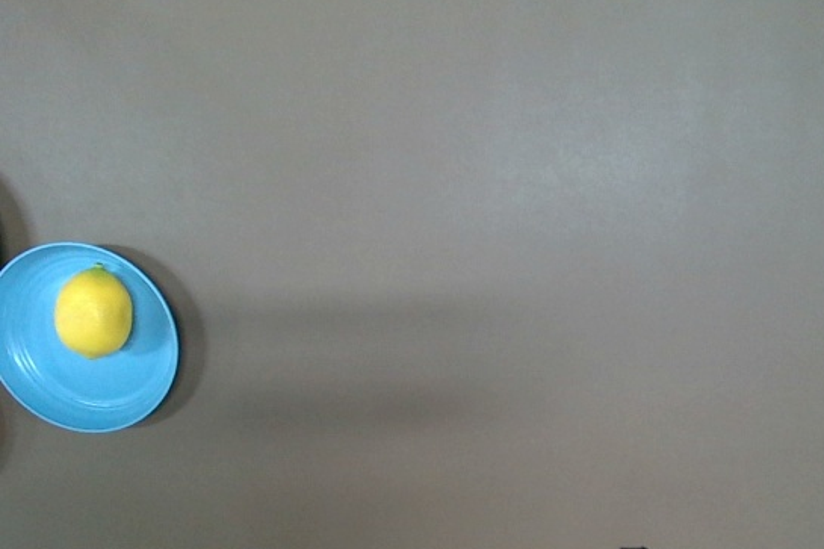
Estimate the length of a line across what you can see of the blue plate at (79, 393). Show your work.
True size ≈ 19.5 cm
Edge pixels: (89, 245), (89, 431)
Apparent size = 431 - 245 = 186 px
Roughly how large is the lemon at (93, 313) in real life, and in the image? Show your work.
True size ≈ 7.9 cm
Edge pixels: (76, 276), (111, 353)
Apparent size = √((111 - 76)² + (353 - 276)²) = 85 px
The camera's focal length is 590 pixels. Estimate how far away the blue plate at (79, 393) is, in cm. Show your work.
Depth = focal length × true size / apparent size = 590 × 19.5 / 186 = 61.9 cm
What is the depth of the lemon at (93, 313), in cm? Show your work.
Depth = focal length × true size / apparent size = 590 × 7.9 / 85 = 54.8 cm
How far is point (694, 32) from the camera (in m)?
0.55
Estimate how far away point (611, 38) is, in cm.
55.1
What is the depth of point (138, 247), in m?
0.60
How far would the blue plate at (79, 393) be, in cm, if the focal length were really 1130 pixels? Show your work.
Depth = focal length × true size / apparent size = 1130 × 19.5 / 186 = 118.5 cm
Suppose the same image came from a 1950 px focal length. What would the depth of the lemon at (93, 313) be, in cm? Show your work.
Depth = focal length × true size / apparent size = 1950 × 7.9 / 85 = 181.2 cm
